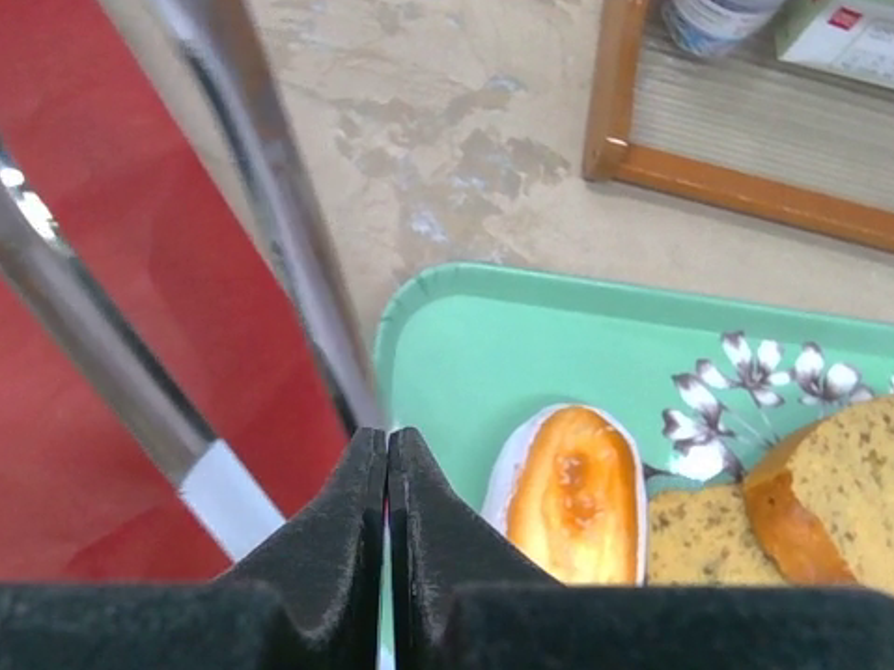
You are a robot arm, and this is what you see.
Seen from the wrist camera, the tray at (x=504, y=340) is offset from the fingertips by 55 millimeters right.
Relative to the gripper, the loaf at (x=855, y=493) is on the right.
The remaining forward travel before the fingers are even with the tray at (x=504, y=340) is 172 millimeters.
